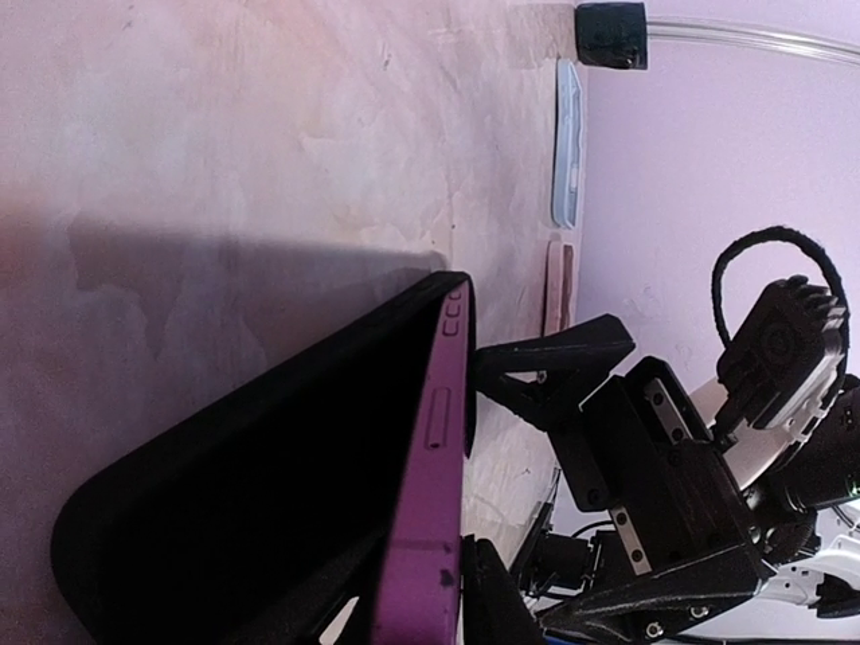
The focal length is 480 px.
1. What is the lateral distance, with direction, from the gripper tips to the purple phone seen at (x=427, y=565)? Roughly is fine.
2 mm to the left
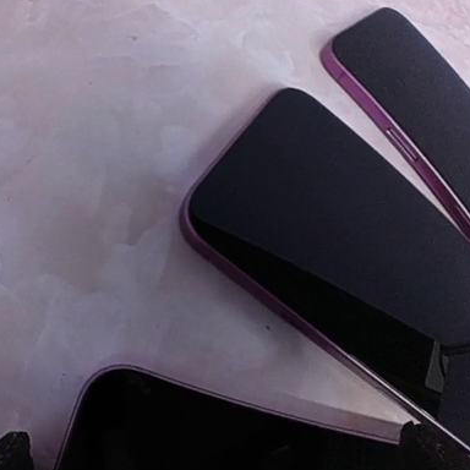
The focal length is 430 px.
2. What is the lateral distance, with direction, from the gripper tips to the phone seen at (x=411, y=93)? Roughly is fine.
85 mm to the right
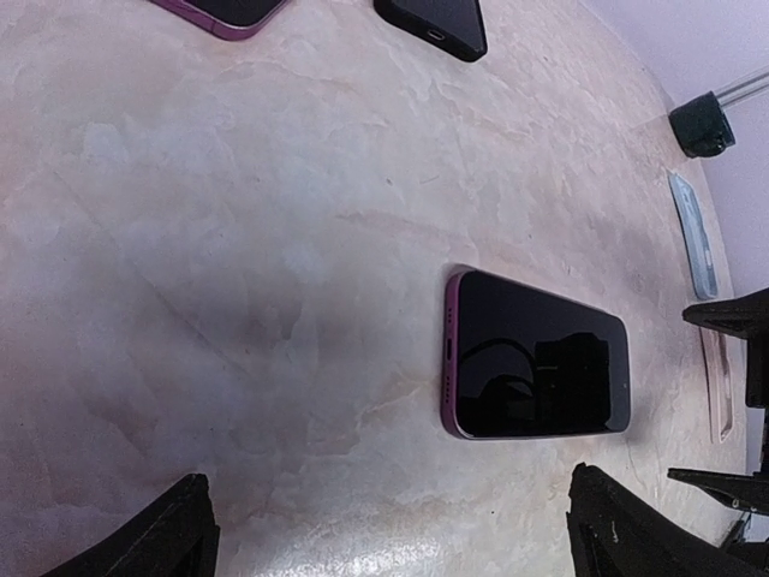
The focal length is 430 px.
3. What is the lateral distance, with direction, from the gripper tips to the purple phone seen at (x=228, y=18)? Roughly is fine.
62 mm to the left
